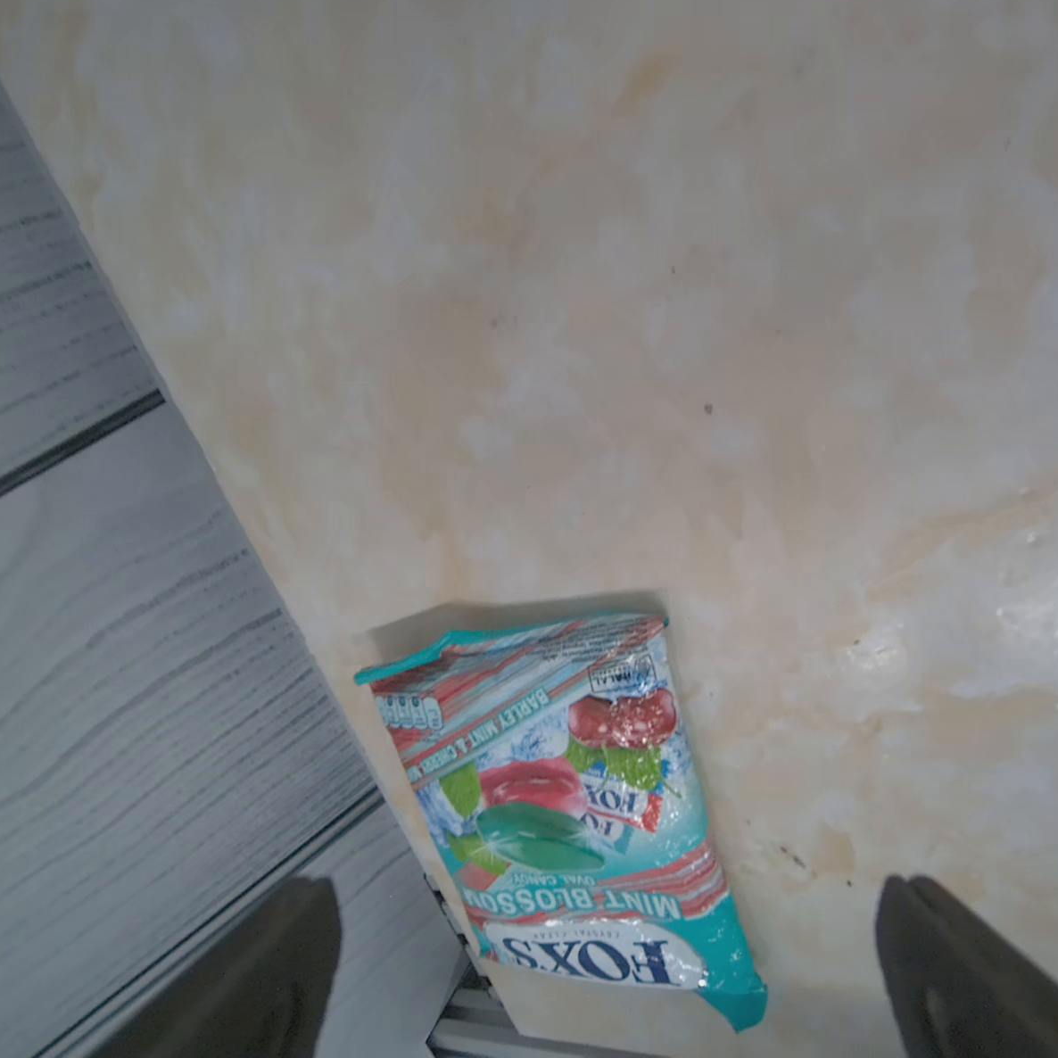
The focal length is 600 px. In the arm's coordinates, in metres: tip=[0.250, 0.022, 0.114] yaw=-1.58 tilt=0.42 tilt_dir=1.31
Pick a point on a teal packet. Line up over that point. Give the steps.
Teal packet: pixel (535, 717)
Where the gripper would land: (724, 609)
Offset right in the image ~ -0.057 m
Offset up in the image ~ -0.039 m
Image right, in the arm's axes = (cos(yaw), sin(yaw)) = (cos(-1.58), sin(-1.58)) = (-0.009, -1.000)
Image up, in the arm's axes = (-sin(yaw), cos(yaw)) = (1.000, -0.009)
Move = offset right * image right + offset up * image up = -0.057 * (-0.009, -1.000) + (-0.039) * (1.000, -0.009) = (-0.038, 0.057) m
New position = tip + move = (0.250, 0.022) + (-0.038, 0.057) = (0.212, 0.079) m
Distance to move = sqrt((-0.038)**2 + 0.057**2) = 0.069 m
Already lined up (within 0.02 m)? 0.069 >= 0.02, so no
